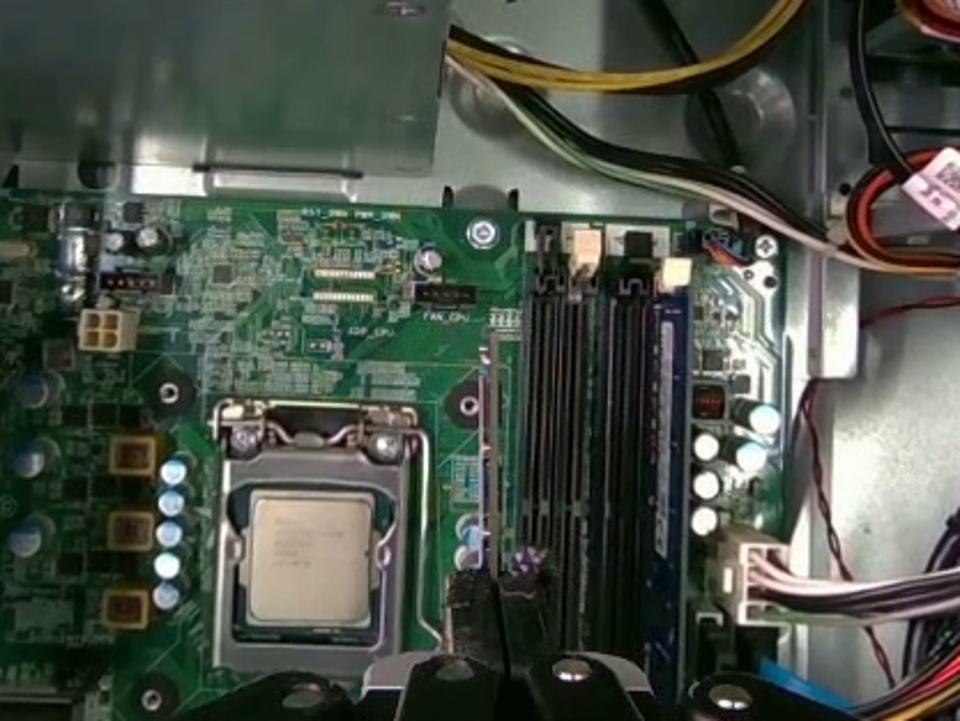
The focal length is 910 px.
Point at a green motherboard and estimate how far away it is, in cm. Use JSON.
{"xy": [194, 445], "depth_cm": 22.6}
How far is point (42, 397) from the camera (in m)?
0.224
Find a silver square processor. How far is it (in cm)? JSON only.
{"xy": [307, 537], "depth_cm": 22.0}
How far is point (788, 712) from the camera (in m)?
0.103
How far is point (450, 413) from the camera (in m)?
0.229
